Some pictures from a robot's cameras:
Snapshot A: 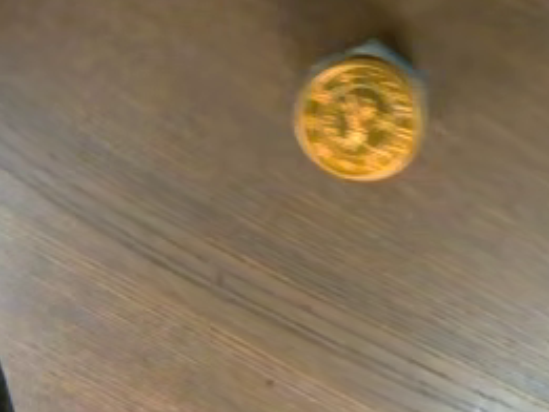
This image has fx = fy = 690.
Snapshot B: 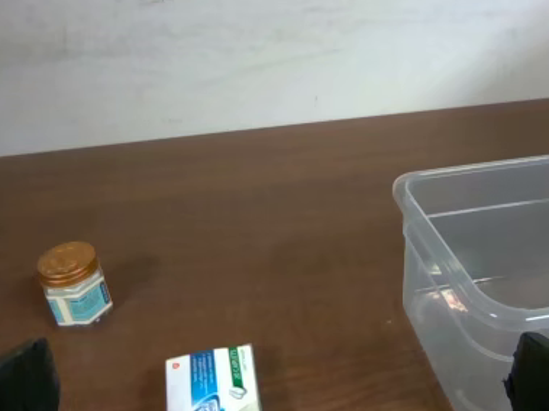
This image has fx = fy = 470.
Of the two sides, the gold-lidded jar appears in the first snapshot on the right.
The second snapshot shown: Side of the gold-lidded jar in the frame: left.
